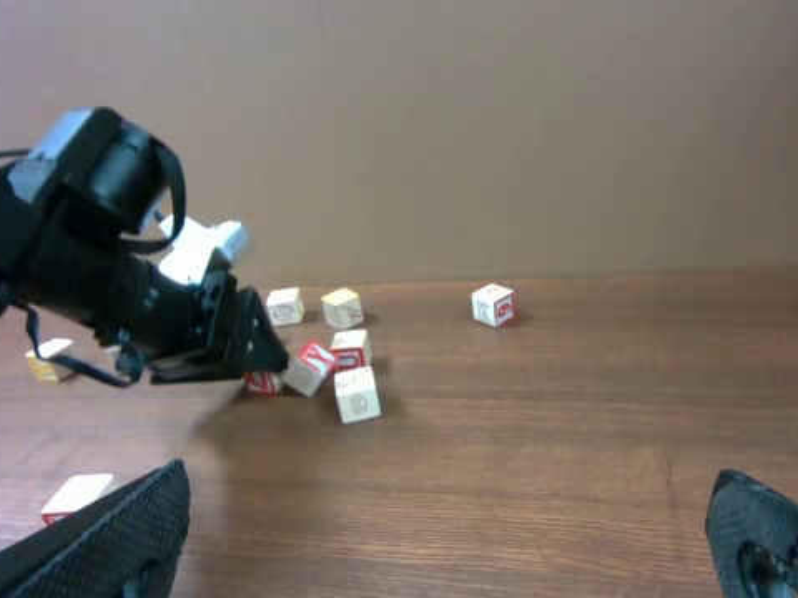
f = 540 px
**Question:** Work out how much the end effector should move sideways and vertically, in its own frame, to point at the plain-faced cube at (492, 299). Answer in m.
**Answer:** right by 0.040m / down by 0.147m

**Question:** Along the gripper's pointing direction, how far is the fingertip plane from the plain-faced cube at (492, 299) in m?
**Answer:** about 0.403m

